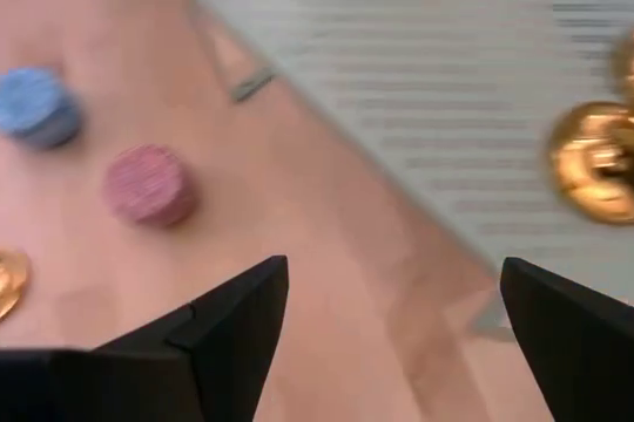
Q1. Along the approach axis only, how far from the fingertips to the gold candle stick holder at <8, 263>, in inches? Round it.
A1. 7in

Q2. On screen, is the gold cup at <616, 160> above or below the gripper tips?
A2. above

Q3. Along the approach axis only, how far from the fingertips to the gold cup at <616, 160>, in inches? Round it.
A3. 3in

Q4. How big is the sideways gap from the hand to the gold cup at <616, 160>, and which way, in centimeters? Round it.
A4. right: 11cm

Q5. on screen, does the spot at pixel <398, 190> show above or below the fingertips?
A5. above

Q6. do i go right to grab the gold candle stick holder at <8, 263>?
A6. no

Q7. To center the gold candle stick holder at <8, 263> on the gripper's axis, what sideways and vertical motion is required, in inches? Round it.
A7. left: 12in / down: 4in

